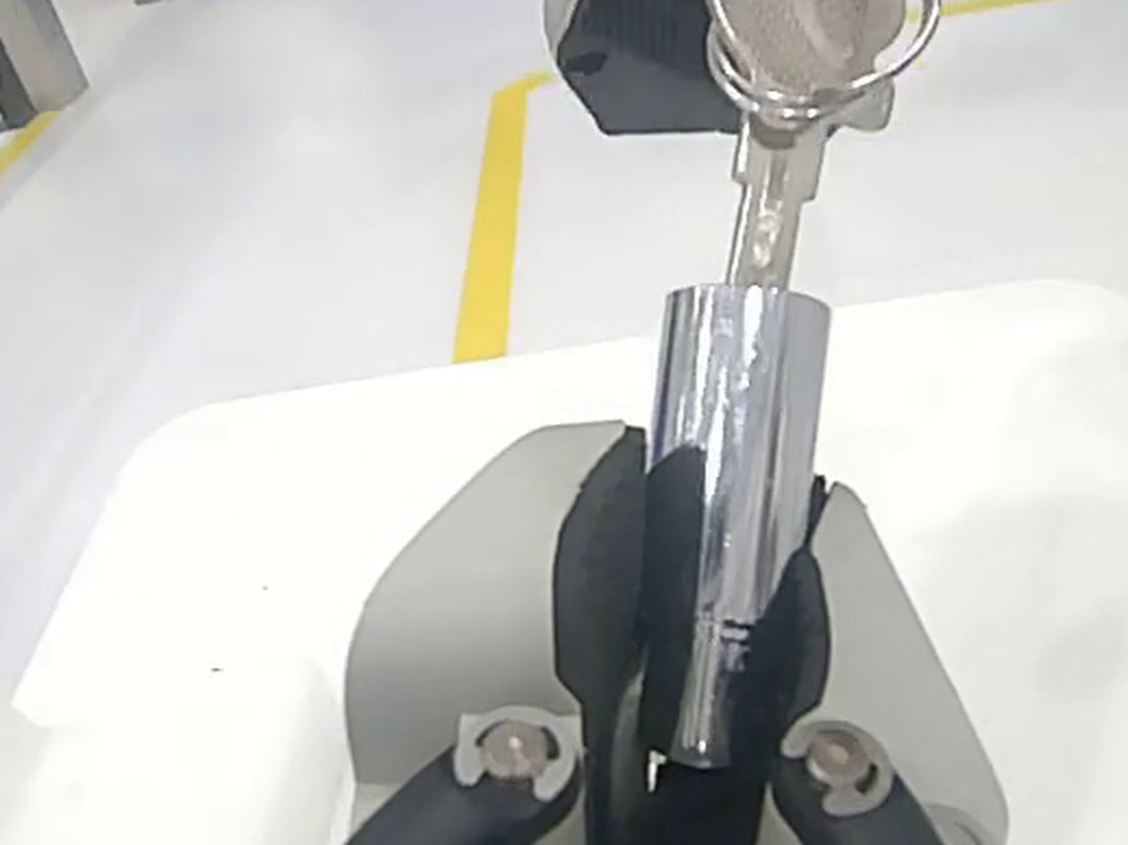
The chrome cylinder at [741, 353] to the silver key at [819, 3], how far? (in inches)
2 in
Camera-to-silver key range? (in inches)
5 in
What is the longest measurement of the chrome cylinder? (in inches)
2 in
